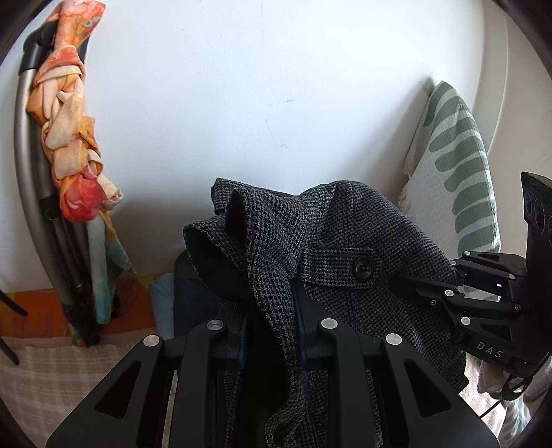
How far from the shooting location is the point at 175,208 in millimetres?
220

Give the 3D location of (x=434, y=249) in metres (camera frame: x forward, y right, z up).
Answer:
(0.122, 0.119, -0.015)

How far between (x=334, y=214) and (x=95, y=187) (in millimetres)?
176

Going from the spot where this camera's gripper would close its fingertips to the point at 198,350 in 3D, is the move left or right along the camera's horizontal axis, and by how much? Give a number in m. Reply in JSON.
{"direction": "left", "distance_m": 0.025}

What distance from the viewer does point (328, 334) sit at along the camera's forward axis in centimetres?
7.0

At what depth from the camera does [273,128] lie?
0.22 m

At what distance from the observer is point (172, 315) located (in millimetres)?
187

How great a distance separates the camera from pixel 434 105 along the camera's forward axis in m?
0.29

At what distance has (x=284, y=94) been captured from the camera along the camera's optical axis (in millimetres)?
197

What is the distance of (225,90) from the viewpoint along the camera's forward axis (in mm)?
167

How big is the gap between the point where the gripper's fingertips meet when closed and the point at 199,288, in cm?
9.4

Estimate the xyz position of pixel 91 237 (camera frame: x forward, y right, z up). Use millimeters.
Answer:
(123, -142, -7)

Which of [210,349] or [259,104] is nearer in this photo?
[210,349]

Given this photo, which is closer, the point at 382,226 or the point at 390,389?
the point at 390,389

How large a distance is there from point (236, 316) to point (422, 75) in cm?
49.4

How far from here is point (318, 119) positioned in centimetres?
23.6

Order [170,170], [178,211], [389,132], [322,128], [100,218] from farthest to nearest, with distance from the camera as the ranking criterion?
[389,132], [322,128], [178,211], [170,170], [100,218]

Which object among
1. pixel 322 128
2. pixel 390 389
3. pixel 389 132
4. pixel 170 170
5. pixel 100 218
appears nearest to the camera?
pixel 390 389

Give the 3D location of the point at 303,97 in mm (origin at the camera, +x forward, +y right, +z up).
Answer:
(209, 37, 150)

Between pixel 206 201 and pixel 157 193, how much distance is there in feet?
0.19

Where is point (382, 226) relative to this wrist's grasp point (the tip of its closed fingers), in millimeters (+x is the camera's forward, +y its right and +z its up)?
(11, 81, 36)

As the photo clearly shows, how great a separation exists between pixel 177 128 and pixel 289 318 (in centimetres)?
18.4

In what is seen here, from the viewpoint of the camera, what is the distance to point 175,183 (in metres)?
0.20

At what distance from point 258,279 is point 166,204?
171 millimetres

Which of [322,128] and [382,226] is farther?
[322,128]

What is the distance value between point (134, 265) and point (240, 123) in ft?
0.72

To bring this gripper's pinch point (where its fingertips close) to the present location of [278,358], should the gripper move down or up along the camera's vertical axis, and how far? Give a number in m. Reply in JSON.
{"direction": "down", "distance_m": 0.023}
